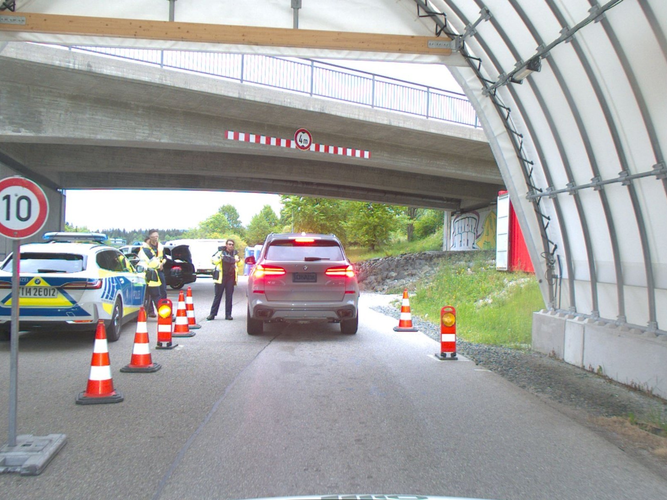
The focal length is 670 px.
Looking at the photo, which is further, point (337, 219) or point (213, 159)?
point (337, 219)

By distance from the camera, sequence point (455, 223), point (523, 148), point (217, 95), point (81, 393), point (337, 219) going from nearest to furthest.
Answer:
point (81, 393) → point (523, 148) → point (217, 95) → point (455, 223) → point (337, 219)

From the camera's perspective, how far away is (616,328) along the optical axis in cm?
864

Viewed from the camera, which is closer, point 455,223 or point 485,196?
point 485,196

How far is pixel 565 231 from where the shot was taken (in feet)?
33.5

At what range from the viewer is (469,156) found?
28.6 m

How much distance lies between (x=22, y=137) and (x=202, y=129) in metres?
5.40

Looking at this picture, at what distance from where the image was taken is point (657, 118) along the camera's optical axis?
23.8 feet

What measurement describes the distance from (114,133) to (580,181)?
1514cm

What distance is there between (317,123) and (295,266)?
12963mm

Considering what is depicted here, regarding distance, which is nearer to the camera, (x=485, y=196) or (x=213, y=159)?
(x=213, y=159)

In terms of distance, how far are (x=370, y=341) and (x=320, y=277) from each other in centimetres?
131

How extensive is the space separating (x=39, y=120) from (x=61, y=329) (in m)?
11.5

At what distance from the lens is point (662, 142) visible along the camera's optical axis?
730 cm

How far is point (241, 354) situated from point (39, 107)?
13063 millimetres

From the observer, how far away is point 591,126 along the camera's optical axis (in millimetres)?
8661

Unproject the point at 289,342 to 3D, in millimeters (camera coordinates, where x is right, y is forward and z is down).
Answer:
(-715, 11095, 1450)

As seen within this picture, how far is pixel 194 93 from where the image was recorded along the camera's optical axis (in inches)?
789

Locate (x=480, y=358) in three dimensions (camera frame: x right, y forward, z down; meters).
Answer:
(2.08, 9.53, 1.46)

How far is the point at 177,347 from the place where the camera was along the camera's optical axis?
10.4 m

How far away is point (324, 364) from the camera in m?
8.87

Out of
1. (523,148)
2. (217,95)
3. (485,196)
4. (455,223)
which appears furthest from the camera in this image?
(455,223)

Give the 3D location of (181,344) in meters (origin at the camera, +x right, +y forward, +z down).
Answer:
(-2.34, 10.40, 1.39)
